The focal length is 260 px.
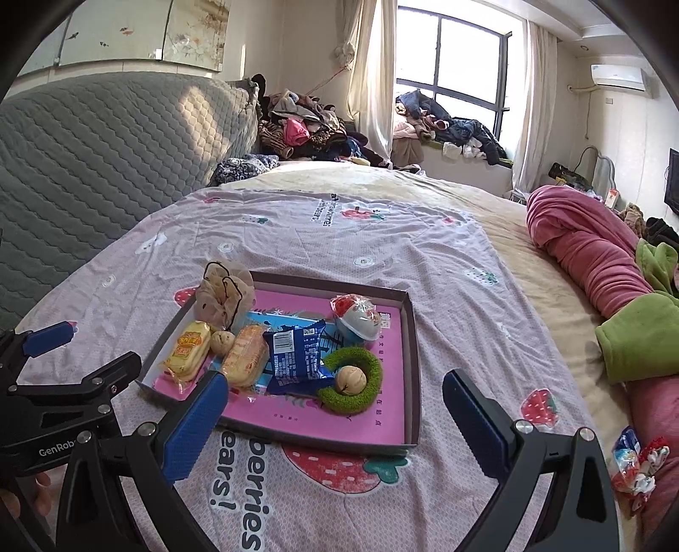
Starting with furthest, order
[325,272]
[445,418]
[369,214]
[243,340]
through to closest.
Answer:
[369,214]
[325,272]
[243,340]
[445,418]

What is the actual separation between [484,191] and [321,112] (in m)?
1.304

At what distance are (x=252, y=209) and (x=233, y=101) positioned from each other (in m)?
1.024

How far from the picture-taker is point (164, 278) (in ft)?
1.324

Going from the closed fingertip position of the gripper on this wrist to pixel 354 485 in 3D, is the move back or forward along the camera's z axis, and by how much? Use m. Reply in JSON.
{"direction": "forward", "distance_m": 0.060}

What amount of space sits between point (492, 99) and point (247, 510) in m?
3.905

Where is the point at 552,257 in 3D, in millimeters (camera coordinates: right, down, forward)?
(695, -129, 622)

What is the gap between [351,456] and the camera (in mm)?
212

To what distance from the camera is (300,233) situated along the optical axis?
540 millimetres

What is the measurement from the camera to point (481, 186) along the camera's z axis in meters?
2.303

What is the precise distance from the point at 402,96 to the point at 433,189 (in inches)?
77.43

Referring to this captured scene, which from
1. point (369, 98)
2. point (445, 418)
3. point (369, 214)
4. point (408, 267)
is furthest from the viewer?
point (369, 98)

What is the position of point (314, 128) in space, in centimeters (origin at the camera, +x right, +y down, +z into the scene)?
(-15.6, -116.3, 153.1)

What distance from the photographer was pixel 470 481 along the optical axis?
0.588 feet

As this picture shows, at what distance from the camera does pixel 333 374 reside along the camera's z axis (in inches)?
11.21

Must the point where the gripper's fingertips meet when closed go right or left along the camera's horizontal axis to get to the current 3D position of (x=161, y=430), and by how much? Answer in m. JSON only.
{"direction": "left", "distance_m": 0.059}

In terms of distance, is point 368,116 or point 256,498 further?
point 368,116

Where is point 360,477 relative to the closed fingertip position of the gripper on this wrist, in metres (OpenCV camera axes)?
(0.020, 0.128, 0.066)

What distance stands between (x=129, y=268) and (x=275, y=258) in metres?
0.326

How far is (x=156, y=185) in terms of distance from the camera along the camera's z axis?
0.703m

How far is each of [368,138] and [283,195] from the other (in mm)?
1717

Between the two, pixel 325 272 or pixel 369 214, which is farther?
pixel 369 214

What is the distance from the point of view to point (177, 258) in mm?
453

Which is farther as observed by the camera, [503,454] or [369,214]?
[369,214]

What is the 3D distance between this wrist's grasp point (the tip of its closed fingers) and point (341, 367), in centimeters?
16.5

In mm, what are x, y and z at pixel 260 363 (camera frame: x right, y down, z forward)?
(-85, 73, 273)

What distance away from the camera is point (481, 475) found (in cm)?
18.3
